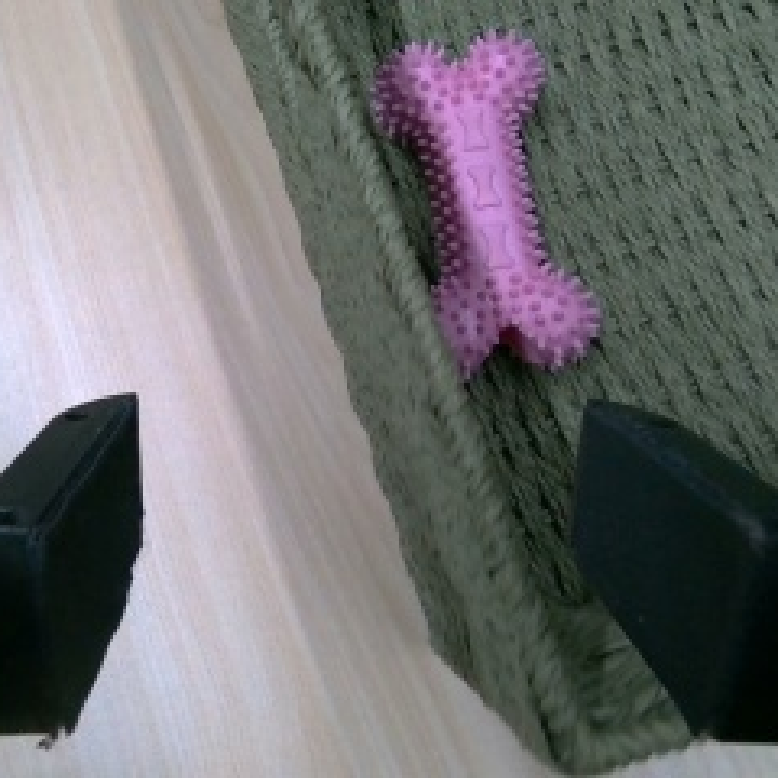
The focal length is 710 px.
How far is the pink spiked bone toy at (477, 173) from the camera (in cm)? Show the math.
True span ≈ 9.7 cm
Endpoints: (453, 67), (517, 351)
Apparent span = √((517 - 453)² + (351 - 67)²) = 291 px
Depth = focal length × true span / apparent span = 710 × 9.7 / 291 = 23.7 cm
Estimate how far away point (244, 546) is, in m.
0.240
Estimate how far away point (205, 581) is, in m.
0.239
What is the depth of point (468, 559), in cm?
13.6
